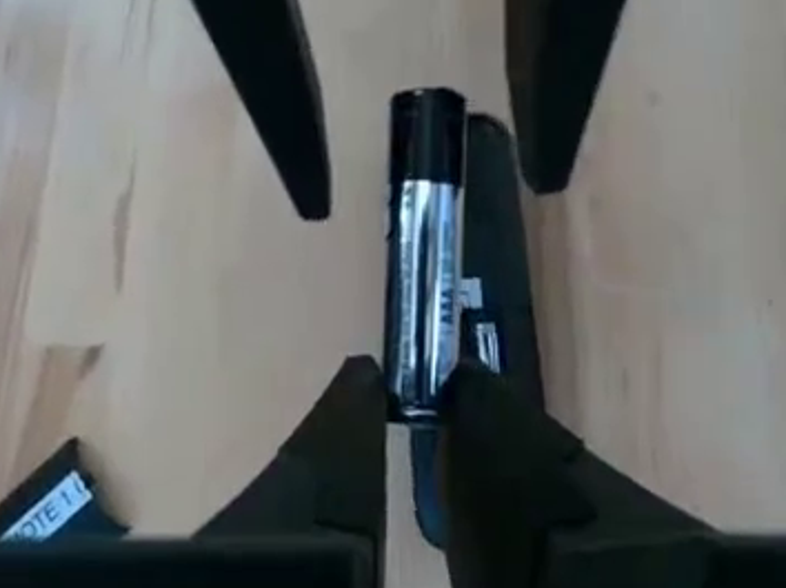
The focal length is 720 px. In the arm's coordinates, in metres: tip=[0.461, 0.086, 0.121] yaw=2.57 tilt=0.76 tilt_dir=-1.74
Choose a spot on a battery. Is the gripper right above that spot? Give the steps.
Battery: pixel (414, 351)
Spot straight below the gripper: (415, 393)
Offset right in the image ≈ 0.004 m
Offset up in the image ≈ 0.003 m
Image right, in the arm's axes = (cos(yaw), sin(yaw)) = (cos(2.57), sin(2.57)) = (-0.841, 0.541)
Image up, in the arm's axes = (-sin(yaw), cos(yaw)) = (-0.541, -0.841)
Move = offset right * image right + offset up * image up = 0.004 * (-0.841, 0.541) + 0.003 * (-0.541, -0.841) = (-0.005, 0.000) m
Goal = tip + move = (0.461, 0.086) + (-0.005, 0.000) = (0.456, 0.086) m
Distance to move = sqrt((-0.005)^2 + 0.000^2) = 0.005 m
Lined up (within 0.02 m)? 0.005 < 0.02, so yes
